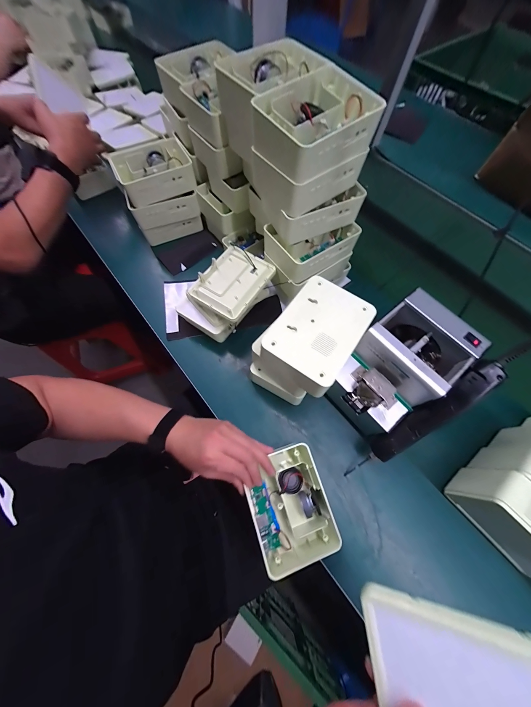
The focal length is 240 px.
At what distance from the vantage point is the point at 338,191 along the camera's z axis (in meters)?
0.370

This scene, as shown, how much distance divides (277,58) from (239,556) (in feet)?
2.670

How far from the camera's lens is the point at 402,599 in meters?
0.184

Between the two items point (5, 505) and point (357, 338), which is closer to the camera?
point (5, 505)

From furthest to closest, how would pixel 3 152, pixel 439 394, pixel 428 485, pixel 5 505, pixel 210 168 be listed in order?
pixel 3 152, pixel 210 168, pixel 428 485, pixel 439 394, pixel 5 505

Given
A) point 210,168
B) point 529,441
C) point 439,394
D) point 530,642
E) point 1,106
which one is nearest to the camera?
point 530,642

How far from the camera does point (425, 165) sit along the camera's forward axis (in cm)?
79.2

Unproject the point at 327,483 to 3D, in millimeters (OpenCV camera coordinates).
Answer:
(104, 216, 399)

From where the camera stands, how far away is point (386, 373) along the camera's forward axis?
1.210 ft

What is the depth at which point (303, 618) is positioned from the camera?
82.2cm

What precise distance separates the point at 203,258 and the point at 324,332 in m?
0.380

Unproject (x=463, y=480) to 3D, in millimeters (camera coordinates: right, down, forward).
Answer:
(300, 193, 363)

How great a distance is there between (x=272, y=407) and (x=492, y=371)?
31.5cm

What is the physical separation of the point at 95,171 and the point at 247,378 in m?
0.651

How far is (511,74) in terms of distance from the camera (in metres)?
0.941

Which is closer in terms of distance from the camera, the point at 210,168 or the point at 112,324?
the point at 210,168

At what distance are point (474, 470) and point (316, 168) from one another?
48.7 centimetres

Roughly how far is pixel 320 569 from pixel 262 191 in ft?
4.099

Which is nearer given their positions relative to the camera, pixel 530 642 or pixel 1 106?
pixel 530 642

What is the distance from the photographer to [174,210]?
52.0cm

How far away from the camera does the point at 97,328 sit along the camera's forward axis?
0.742 m

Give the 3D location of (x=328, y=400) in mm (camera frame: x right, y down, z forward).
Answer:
(113, 85, 429)

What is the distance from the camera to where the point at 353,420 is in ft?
1.326
